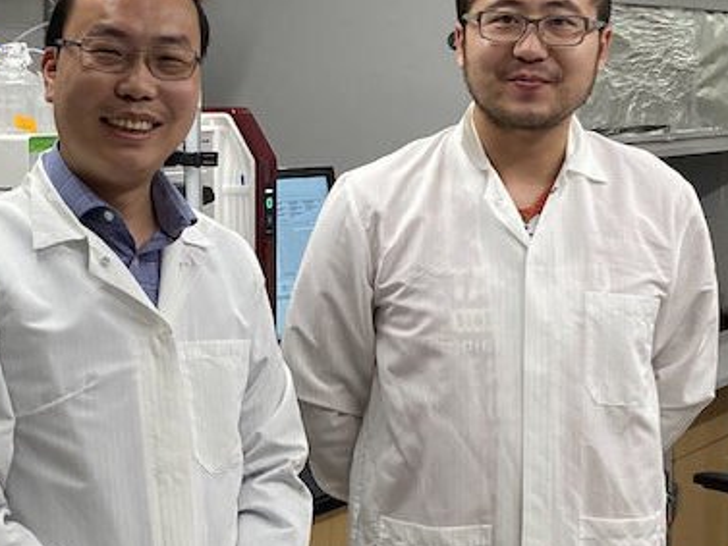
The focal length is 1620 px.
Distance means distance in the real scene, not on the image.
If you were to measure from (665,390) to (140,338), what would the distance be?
98 cm

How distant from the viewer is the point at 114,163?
1.58 meters

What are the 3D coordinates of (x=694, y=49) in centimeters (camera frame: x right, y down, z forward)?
(76, -51, 374)

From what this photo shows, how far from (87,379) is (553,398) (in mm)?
721

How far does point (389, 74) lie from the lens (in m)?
3.10

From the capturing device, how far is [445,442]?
6.71 feet

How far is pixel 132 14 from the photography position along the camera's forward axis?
156 cm

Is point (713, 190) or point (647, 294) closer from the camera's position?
point (647, 294)

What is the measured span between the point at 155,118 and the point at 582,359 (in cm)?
72

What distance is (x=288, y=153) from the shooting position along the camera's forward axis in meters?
3.30

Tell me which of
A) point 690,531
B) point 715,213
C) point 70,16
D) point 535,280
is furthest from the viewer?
point 715,213

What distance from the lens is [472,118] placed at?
2.17m

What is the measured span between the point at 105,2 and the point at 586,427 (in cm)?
85

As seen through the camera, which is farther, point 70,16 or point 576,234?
point 576,234

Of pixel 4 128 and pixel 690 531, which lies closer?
pixel 4 128

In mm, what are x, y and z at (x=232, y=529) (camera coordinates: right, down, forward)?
(-134, 262, 1642)

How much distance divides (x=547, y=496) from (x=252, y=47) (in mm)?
1544

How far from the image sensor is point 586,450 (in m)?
2.04

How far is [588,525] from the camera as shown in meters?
2.04

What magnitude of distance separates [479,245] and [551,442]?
268 millimetres

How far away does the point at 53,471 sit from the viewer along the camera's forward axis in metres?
1.51

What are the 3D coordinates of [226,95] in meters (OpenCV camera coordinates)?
(-0.29, -0.37, 3.38)

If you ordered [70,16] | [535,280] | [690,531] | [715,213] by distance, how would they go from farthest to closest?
[715,213] > [690,531] > [535,280] > [70,16]
